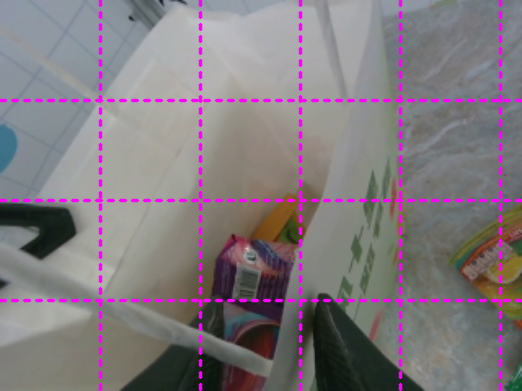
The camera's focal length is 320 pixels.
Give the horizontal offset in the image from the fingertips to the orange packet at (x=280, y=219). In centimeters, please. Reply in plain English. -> Close to 1 cm right.
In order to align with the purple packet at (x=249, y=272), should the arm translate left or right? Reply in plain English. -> Left for the purple packet at (x=249, y=272).
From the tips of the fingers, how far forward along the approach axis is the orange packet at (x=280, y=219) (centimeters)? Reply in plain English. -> Something like 17 cm.
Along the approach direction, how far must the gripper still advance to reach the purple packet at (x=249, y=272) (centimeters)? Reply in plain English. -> Something like 10 cm.
